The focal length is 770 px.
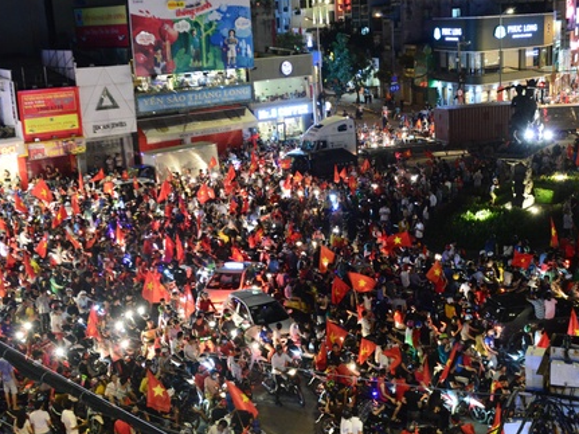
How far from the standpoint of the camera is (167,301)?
17.4m

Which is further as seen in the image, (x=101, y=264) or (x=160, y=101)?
(x=160, y=101)

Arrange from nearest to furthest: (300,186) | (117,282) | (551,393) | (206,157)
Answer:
(551,393) < (117,282) < (300,186) < (206,157)

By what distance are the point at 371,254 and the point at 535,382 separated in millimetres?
13011

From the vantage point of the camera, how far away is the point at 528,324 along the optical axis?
15.9 metres

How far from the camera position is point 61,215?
24109 mm

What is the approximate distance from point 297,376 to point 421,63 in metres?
47.8

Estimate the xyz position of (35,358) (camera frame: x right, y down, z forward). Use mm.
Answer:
(-4543, 2528, 14152)

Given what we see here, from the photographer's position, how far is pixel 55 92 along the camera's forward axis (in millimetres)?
34080

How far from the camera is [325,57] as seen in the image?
70.0m

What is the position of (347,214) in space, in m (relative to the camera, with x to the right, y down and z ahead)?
(1.82, -0.09, 24.25)

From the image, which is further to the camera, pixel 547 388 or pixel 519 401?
pixel 519 401

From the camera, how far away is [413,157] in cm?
3779

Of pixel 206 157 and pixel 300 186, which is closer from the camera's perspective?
pixel 300 186

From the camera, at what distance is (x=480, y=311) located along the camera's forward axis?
52.2ft

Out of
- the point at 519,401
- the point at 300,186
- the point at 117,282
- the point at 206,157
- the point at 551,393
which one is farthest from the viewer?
the point at 206,157

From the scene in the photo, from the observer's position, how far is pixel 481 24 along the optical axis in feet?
170

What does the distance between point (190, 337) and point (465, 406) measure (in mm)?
5475

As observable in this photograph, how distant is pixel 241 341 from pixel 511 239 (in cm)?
1060

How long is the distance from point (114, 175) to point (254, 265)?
50.8 ft

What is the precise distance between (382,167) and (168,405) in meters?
23.5

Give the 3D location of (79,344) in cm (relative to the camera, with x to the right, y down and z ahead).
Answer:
(-406, 248, 1527)

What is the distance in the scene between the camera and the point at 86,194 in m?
27.6
